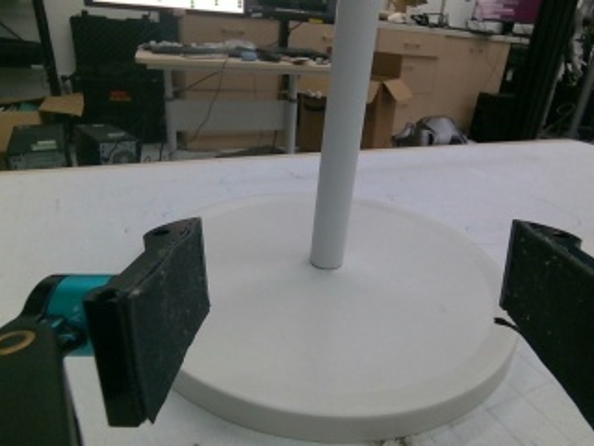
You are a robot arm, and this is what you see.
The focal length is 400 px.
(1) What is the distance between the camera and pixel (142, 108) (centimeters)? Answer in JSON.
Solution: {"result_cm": 264.4}
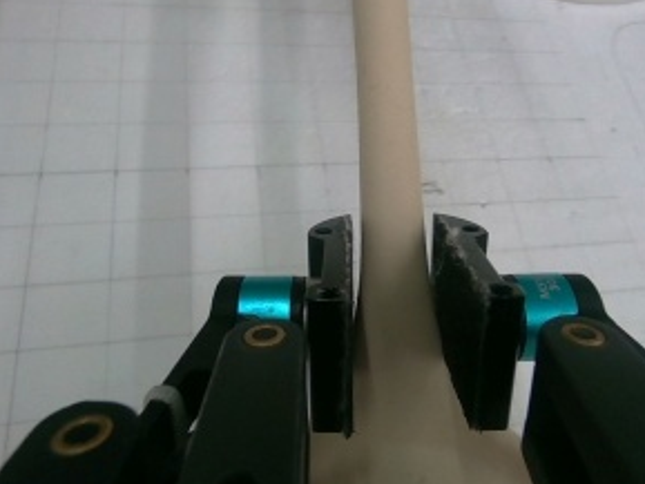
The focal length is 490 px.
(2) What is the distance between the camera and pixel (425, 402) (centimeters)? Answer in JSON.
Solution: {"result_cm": 8.8}
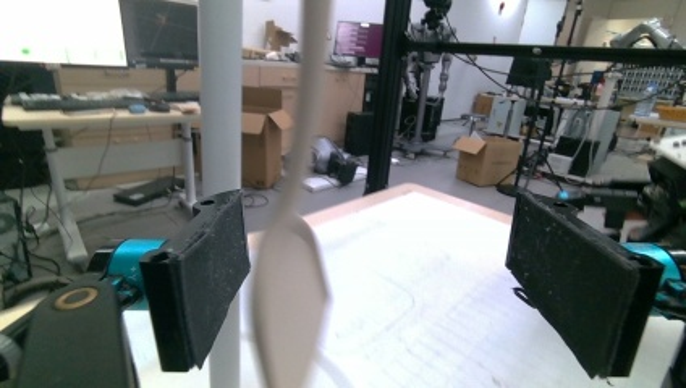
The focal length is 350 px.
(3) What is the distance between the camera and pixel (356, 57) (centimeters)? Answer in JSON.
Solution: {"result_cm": 392.9}
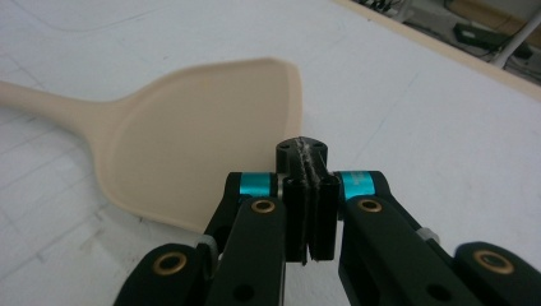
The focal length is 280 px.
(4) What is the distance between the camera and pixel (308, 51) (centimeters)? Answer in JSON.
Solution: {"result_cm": 22.3}
